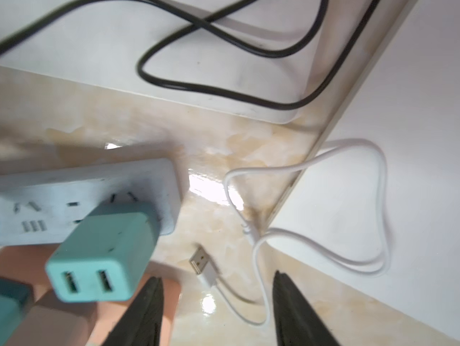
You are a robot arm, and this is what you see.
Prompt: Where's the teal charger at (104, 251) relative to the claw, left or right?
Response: left

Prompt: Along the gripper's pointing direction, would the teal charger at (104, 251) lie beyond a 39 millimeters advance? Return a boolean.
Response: false

